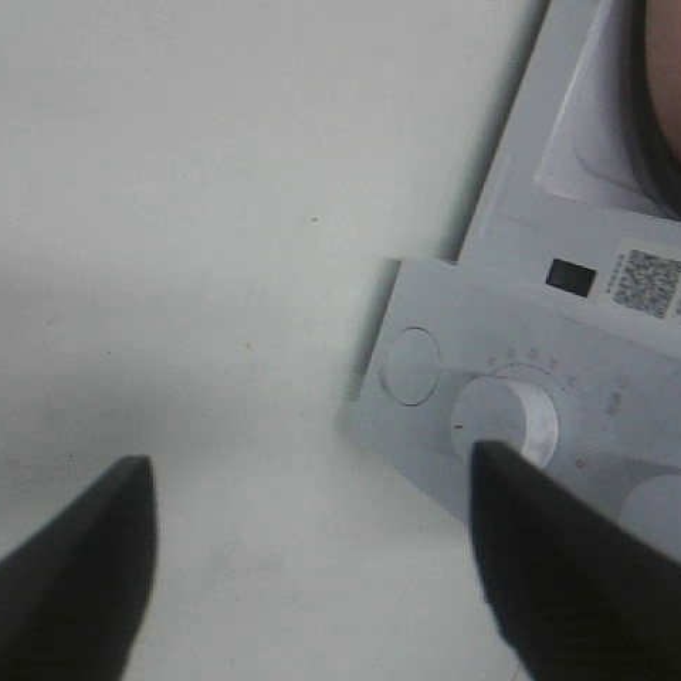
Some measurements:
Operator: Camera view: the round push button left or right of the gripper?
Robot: Right
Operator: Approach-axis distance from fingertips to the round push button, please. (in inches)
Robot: Around 7.4 in
